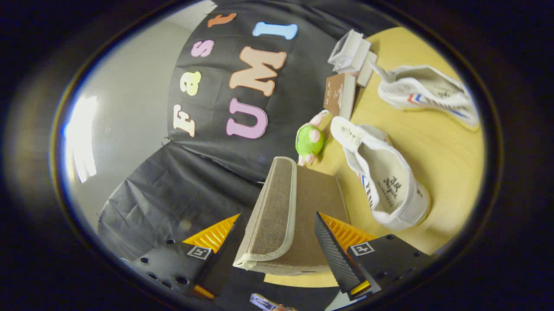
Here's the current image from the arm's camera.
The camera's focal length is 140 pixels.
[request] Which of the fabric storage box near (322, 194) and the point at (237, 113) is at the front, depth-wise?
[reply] The fabric storage box near (322, 194).
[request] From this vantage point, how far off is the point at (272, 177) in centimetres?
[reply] Approx. 25.2 cm.
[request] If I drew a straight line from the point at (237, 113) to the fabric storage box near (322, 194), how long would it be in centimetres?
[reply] Approx. 91.0 cm.
